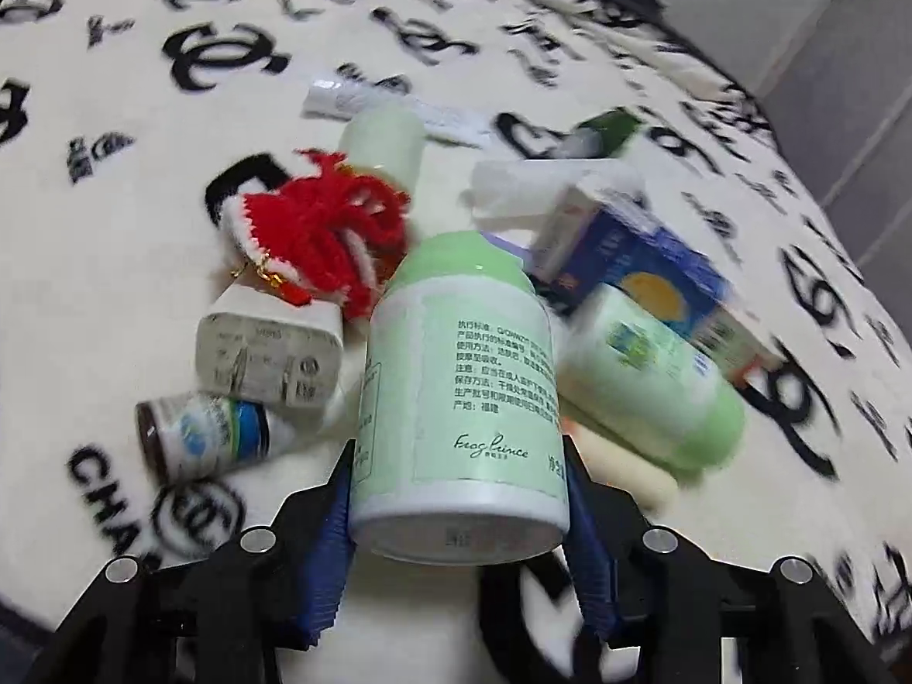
Question: Would it be wrong to deny that the white tube is to the right of the small brown-capped bottle near (211, 434), from the camera's perspective?
Answer: Yes

Question: Pushed sideways the long way to the frame's border, which border does the white charger plug hit, right or left?
Answer: Right

Question: If you stood behind the camera looking the way it points, which hand would be on the side of the white charger plug: right or left?
Answer: Left

Question: Nudging the small brown-capped bottle near (211, 434) so it sits further from the image's vertical centre line means moving it which way, left or right?
Answer: Left

